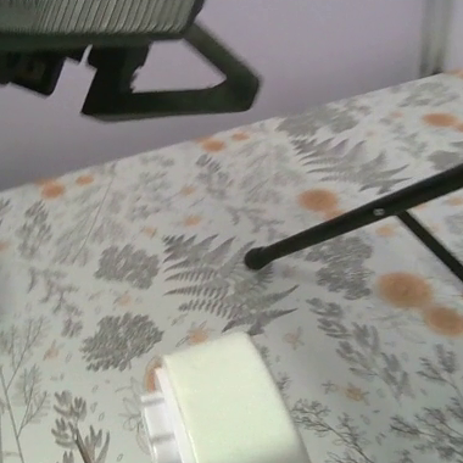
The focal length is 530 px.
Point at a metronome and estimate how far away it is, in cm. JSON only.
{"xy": [232, 416], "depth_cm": 12.0}
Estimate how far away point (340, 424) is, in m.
0.327
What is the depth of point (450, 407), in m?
0.328
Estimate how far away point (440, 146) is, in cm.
60.2
